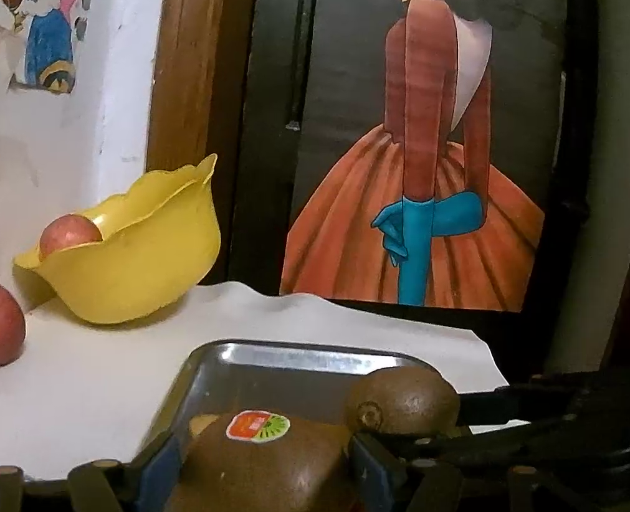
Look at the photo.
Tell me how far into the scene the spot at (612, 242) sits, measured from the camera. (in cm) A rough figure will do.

91

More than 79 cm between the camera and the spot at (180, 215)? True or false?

False

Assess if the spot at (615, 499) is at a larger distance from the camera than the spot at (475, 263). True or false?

False

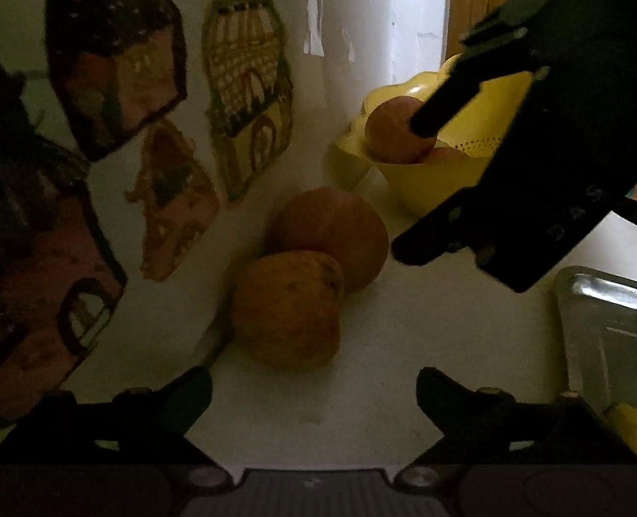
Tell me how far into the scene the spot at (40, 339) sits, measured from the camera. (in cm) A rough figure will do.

9

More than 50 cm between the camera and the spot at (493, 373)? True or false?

False

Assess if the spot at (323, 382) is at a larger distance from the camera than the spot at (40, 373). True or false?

True

